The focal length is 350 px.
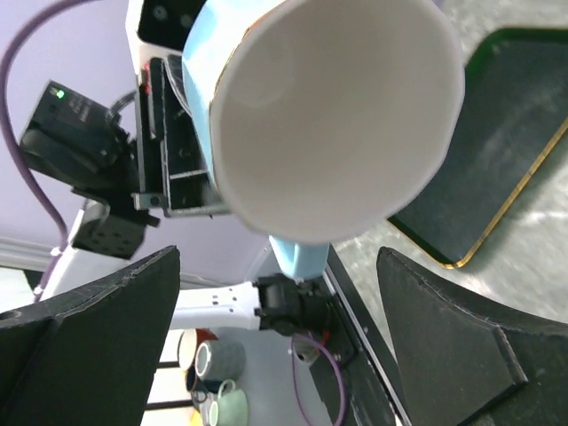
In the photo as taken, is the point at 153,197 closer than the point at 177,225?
Yes

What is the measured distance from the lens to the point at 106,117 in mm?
261

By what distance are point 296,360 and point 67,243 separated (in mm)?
461

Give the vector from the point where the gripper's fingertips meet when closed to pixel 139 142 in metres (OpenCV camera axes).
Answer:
(-0.088, -0.061, 0.066)

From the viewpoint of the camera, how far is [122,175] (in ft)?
0.921

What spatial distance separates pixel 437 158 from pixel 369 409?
49.8cm

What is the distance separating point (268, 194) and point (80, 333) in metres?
0.059

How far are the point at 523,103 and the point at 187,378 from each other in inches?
35.26

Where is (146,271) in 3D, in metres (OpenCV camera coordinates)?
(-0.047, 0.020, 0.113)

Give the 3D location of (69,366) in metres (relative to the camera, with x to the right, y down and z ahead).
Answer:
(-0.048, 0.034, 0.075)

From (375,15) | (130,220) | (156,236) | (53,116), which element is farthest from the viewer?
(156,236)

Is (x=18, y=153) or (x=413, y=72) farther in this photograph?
(x=18, y=153)

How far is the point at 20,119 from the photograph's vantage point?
1.889 ft

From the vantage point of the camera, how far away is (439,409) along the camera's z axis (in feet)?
0.279

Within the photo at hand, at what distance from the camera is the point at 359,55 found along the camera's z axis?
10.8 centimetres

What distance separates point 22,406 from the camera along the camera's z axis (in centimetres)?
6.6

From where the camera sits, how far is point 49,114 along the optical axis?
0.779ft

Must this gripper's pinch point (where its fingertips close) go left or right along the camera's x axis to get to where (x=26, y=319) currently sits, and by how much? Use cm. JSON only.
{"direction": "left", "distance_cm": 4.9}

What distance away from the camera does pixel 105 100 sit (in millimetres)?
596

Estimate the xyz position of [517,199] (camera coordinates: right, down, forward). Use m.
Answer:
(0.272, -0.014, 0.414)

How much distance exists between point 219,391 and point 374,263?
18.23 inches

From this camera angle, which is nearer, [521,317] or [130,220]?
[521,317]

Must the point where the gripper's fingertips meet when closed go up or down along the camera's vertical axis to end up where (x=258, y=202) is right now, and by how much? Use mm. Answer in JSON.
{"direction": "up", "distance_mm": 21}

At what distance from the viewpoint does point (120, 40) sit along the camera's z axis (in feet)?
1.828

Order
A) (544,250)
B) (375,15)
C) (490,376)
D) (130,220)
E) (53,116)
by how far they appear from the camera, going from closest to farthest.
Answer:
(490,376), (375,15), (53,116), (130,220), (544,250)

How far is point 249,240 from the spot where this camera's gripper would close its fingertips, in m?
0.732

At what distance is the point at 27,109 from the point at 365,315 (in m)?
0.649
